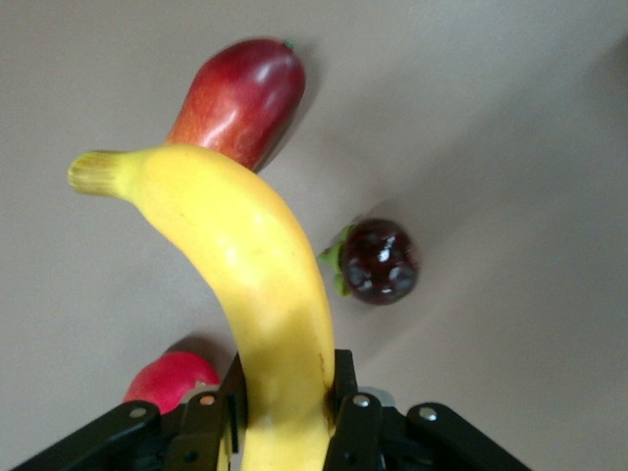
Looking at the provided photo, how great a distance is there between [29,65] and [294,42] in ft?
0.691

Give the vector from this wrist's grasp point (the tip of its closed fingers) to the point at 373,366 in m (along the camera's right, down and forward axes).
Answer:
(0.058, 0.045, 0.156)

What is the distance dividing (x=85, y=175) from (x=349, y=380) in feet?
0.390

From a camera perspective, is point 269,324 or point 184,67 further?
point 184,67

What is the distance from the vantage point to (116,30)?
286 mm

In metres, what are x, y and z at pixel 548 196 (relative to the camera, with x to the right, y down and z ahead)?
(0.172, -0.032, 0.281)

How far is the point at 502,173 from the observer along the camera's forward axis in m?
0.281

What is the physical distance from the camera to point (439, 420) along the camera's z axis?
0.106 m

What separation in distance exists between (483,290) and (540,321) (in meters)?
0.052

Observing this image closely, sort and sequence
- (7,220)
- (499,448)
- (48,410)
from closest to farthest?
(499,448)
(7,220)
(48,410)

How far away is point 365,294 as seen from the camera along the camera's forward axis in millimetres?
259

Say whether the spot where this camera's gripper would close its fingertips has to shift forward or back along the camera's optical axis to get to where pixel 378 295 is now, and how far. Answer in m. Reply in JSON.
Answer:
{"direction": "forward", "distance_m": 0.092}

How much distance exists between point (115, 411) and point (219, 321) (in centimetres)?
21.7

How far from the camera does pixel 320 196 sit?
29.7 cm

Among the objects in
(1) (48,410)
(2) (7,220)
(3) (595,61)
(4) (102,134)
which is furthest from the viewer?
(1) (48,410)

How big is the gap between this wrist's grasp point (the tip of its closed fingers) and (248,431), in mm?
31

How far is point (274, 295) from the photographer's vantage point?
0.122m

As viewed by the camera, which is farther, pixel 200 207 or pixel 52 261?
pixel 52 261

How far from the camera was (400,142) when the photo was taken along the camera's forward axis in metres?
0.283

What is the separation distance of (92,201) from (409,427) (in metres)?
0.308

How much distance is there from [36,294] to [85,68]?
200 millimetres

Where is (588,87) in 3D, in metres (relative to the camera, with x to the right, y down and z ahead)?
(0.191, -0.107, 0.265)

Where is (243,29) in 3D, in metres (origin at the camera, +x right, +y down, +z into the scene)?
(-0.054, -0.154, 0.278)

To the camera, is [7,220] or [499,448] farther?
[7,220]

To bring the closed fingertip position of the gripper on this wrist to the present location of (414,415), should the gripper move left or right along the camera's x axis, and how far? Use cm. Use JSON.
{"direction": "right", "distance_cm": 3.9}

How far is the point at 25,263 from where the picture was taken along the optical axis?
0.330 m

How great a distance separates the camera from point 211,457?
8.5 centimetres
